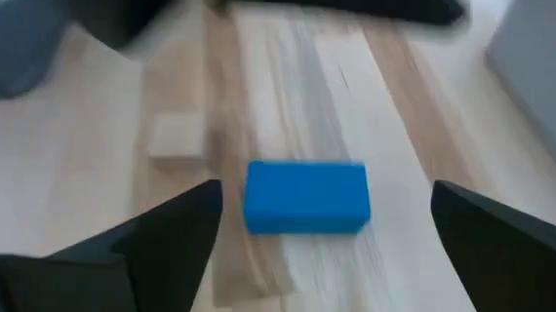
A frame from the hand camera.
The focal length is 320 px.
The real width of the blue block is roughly 38 millimetres.
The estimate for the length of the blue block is 59 millimetres.
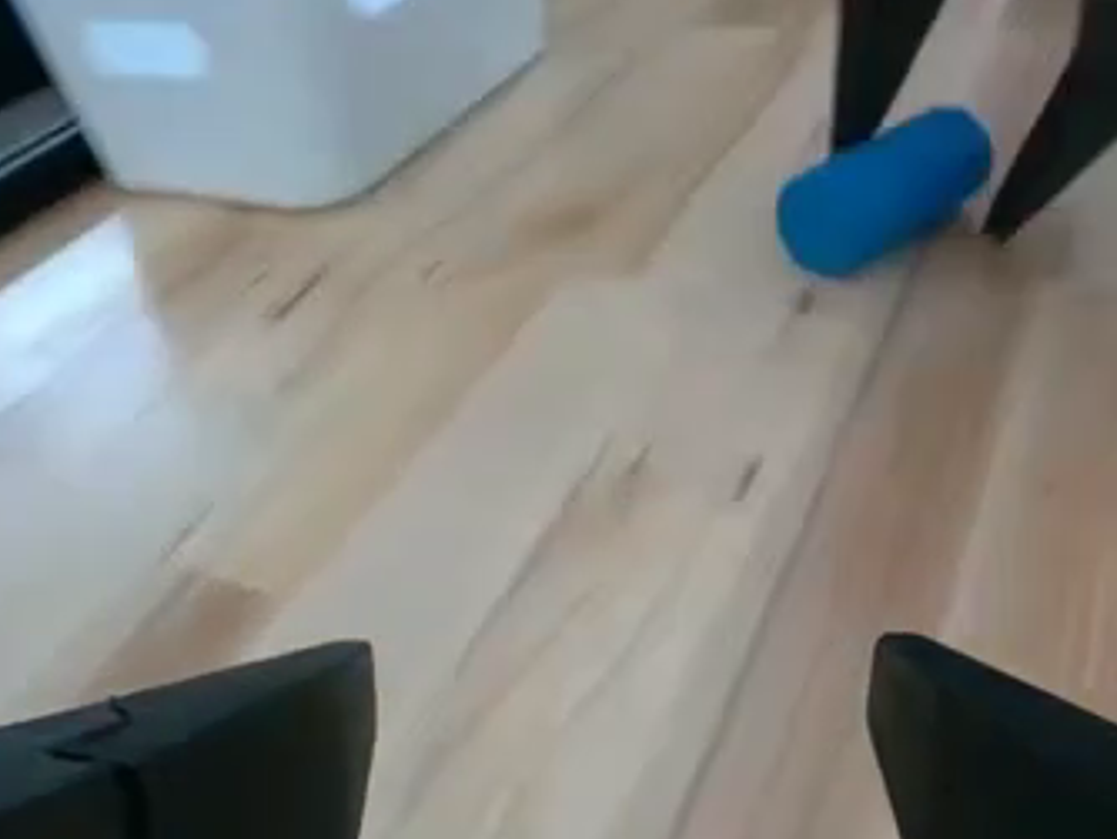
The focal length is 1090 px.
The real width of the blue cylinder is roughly 33 millimetres.
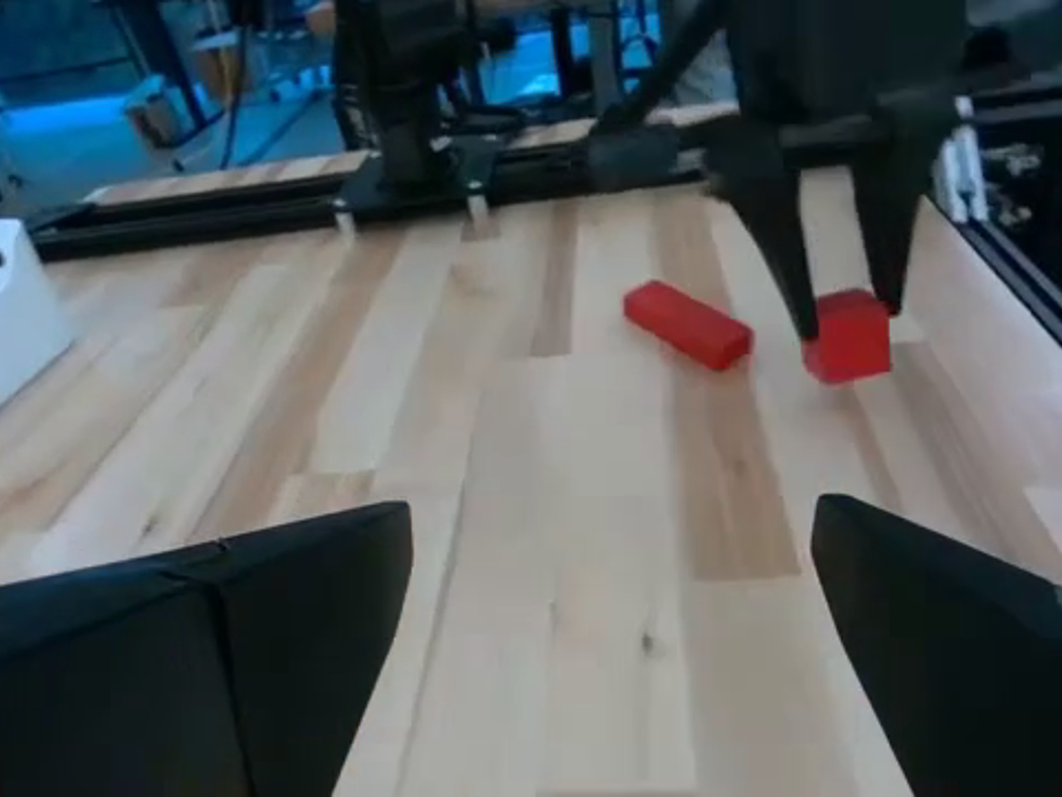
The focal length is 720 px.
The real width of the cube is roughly 29 millimetres.
